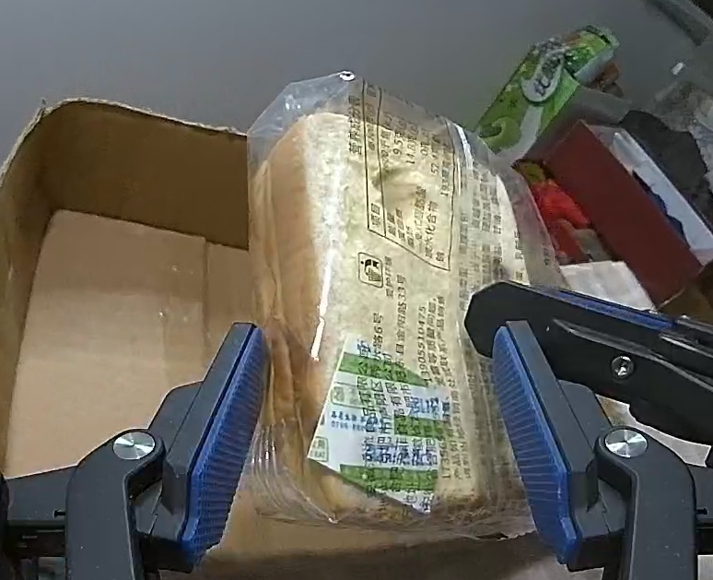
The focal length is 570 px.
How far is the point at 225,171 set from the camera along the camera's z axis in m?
0.248

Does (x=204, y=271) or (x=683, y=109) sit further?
(x=683, y=109)

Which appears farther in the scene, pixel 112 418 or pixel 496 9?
pixel 496 9

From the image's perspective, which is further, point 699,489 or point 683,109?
point 683,109

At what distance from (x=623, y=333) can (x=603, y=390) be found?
0.014 meters

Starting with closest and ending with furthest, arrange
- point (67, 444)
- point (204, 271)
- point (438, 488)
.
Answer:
point (438, 488) → point (67, 444) → point (204, 271)

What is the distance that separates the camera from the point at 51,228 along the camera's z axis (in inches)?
9.10

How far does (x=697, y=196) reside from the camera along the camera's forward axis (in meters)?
0.985

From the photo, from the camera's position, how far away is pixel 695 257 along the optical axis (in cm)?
71.8

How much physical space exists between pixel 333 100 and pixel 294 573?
0.565 ft

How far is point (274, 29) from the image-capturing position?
61.6cm

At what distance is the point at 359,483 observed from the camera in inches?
4.31

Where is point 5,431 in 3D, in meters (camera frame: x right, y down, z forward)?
(-0.126, 0.056, 0.173)

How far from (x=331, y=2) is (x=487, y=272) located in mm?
578

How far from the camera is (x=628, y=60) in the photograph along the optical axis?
37.25 inches

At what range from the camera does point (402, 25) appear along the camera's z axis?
68.8 centimetres

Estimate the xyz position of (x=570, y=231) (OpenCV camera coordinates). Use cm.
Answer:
(32.3, -8.1, 81.5)

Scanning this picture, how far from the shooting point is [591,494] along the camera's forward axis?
75mm

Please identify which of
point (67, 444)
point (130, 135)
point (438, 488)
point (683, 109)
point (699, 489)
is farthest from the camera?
point (683, 109)

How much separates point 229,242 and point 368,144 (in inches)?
6.14

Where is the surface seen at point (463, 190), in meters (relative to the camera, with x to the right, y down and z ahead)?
(0.029, -0.027, 0.152)

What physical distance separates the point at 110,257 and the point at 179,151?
5.7cm

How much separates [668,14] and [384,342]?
108.2cm
